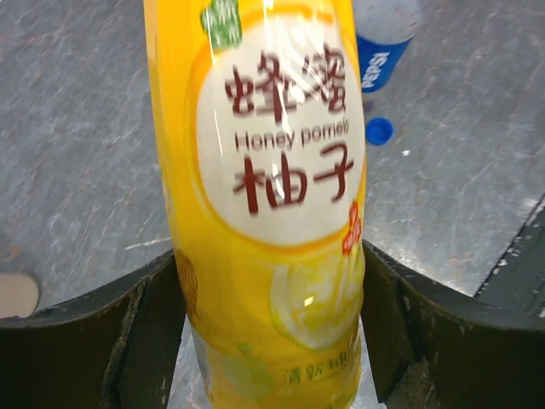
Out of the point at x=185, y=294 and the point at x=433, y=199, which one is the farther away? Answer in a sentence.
Of the pair the point at x=185, y=294 and the point at x=433, y=199, the one farther out is the point at x=433, y=199.
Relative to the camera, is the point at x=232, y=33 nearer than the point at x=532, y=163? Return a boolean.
true
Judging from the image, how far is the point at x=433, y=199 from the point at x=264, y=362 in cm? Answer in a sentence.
The vector from the point at x=433, y=199 to the point at x=264, y=362 has a length of 33 cm.
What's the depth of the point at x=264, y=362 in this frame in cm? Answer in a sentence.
Measured from the camera, the point at x=264, y=362 is 10 cm away.
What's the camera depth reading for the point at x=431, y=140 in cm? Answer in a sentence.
The z-distance from the camera to the point at x=431, y=140 is 39 cm.
